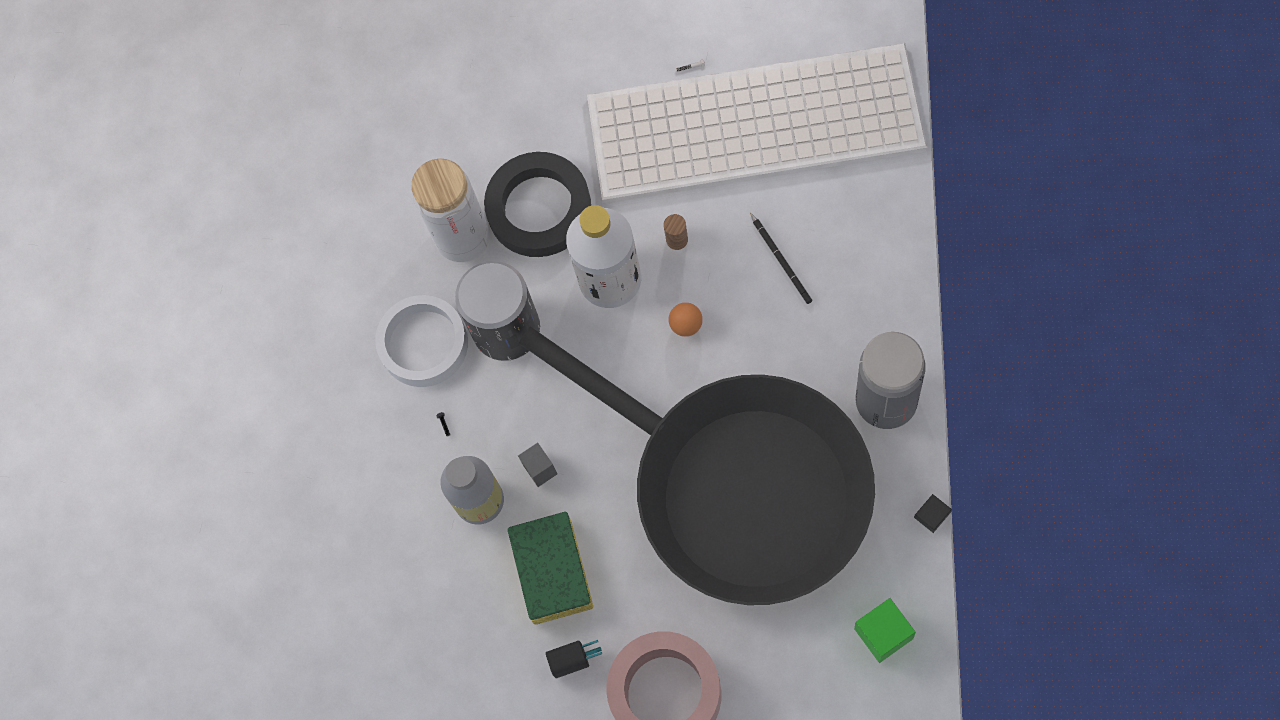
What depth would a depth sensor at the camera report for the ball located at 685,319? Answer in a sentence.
It's 1.87 meters away.

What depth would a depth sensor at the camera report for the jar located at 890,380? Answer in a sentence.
It's 1.73 meters away.

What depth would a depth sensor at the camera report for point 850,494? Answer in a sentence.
It's 1.82 meters away.

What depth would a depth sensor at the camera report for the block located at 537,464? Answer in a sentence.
It's 1.83 meters away.

